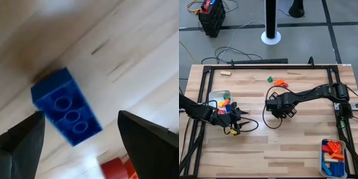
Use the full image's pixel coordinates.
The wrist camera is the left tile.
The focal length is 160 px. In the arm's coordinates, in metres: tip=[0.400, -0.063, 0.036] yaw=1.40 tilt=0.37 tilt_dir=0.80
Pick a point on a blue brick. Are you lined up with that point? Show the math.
Blue brick: at (66, 106)
Going straight down, the gripper lands at: (76, 104)
Error right in the picture: about -0.008 m
Error up in the picture: about 0.000 m
Picture right, in the arm's axes = (cos(yaw), sin(yaw)) = (cos(1.40), sin(1.40)) = (0.170, 0.985)
Picture up, in the arm's axes = (-sin(yaw), cos(yaw)) = (-0.985, 0.170)
Move = error right * picture right + error up * picture up = -0.008 * (0.170, 0.985) + 0.000 * (-0.985, 0.170) = (-0.001, -0.008) m
Goal = tip + move = (0.400, -0.063) + (-0.001, -0.008) = (0.399, -0.071) m
Distance to move = sqrt((-0.001)^2 + (-0.008)^2) = 0.008 m
Lined up (within 0.02 m)? 0.008 < 0.02, so yes
